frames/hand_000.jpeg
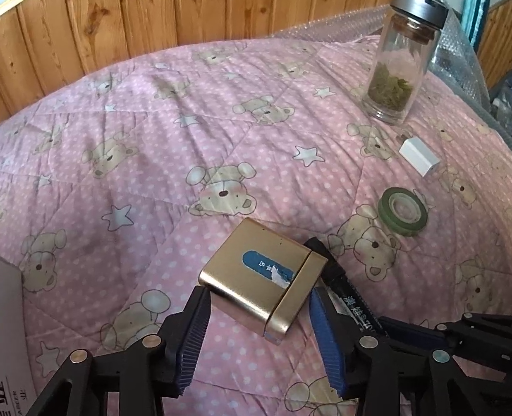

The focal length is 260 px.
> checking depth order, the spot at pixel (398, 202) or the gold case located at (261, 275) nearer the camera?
the gold case located at (261, 275)
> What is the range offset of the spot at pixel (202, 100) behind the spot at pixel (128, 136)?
1.6 inches
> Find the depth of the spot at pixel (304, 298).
4.5 inches
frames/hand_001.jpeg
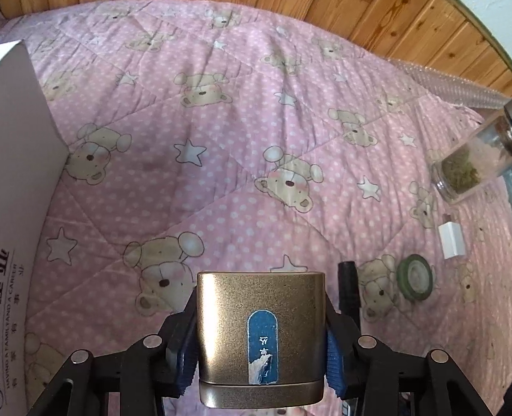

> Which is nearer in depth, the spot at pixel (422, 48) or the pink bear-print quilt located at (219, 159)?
the pink bear-print quilt located at (219, 159)
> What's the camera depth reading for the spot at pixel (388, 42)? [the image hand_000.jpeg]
9.0 inches
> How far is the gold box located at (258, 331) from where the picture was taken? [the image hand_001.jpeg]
3.2 inches
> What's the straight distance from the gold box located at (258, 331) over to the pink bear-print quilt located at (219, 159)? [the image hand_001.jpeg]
6.2 inches
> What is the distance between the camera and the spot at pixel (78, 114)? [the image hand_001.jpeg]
7.7 inches
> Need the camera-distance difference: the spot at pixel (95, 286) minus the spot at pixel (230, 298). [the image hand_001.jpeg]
2.5 inches
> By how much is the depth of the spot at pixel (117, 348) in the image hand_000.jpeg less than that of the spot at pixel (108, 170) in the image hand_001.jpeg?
2.1 inches
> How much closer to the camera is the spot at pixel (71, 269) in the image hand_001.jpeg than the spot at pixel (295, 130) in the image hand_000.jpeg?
4.5 inches
